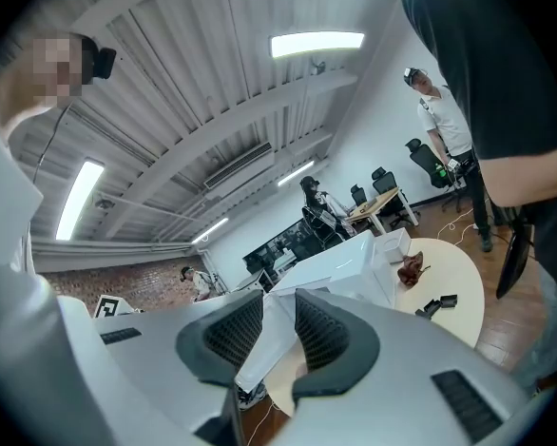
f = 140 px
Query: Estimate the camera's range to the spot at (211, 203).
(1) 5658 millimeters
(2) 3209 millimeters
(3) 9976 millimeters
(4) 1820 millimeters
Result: (2)
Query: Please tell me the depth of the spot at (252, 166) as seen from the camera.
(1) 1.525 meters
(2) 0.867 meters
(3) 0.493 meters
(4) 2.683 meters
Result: (4)
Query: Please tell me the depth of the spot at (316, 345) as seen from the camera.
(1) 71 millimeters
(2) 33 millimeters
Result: (1)
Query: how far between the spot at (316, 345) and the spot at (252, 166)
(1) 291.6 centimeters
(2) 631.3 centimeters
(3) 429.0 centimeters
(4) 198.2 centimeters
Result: (1)
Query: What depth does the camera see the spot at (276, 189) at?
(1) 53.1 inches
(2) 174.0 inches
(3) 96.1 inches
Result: (2)
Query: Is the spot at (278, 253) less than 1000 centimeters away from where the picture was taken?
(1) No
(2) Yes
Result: (2)
